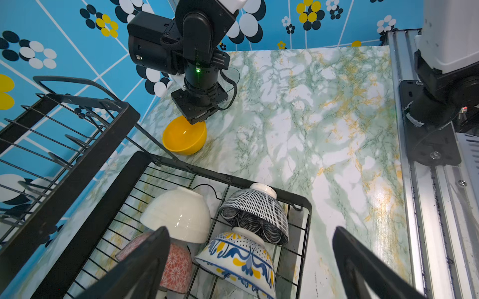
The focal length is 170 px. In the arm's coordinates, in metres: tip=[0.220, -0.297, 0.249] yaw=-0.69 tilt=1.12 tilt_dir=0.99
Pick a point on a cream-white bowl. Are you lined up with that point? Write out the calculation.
Cream-white bowl: at (178, 210)
Going straight down, the gripper lands at: (282, 261)
Error right in the image ≈ -0.138 m
Error up in the image ≈ 0.057 m
Image right, in the arm's axes = (cos(yaw), sin(yaw)) = (cos(-0.69), sin(-0.69)) = (0.771, -0.637)
Image up, in the arm's axes = (-sin(yaw), cos(yaw)) = (0.637, 0.771)
Move = error right × image right + error up × image up = -0.138 × (0.771, -0.637) + 0.057 × (0.637, 0.771) = (-0.070, 0.132) m
Goal = tip + move = (0.220, -0.297) + (-0.070, 0.132) = (0.150, -0.165) m
Distance to move = √((-0.070)² + 0.132²) = 0.149 m
Lined up (within 0.02 m)? 0.149 ≥ 0.02, so no
